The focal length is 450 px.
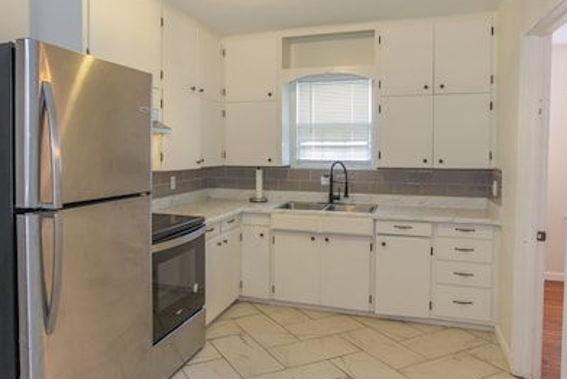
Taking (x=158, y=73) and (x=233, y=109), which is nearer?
(x=158, y=73)

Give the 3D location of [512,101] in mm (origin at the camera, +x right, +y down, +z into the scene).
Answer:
(1509, -589, 3147)

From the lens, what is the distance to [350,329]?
3.71 metres

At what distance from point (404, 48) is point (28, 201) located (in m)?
3.37

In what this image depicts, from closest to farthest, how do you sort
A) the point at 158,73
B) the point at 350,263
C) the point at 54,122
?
1. the point at 54,122
2. the point at 158,73
3. the point at 350,263

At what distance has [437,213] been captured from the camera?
154 inches

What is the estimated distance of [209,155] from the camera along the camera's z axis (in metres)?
4.16

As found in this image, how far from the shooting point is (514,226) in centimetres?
303

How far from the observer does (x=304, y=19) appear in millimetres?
3888

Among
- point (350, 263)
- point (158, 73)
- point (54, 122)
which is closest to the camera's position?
point (54, 122)

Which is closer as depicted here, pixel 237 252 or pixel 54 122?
pixel 54 122

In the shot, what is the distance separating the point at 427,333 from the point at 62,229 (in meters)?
3.00

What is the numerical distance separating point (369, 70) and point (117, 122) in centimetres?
272

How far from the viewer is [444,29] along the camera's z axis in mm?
3875

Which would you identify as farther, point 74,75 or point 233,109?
point 233,109

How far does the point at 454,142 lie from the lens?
3949 millimetres

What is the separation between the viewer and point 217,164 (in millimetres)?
4341

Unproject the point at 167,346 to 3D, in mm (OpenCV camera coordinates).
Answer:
(-721, 957, 2733)

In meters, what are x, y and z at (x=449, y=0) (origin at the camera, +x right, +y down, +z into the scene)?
(1.24, -1.44, 3.50)

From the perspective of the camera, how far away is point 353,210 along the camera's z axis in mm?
4253

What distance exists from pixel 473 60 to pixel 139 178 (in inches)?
118

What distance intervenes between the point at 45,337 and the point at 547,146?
2.88 m

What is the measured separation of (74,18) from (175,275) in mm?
1670
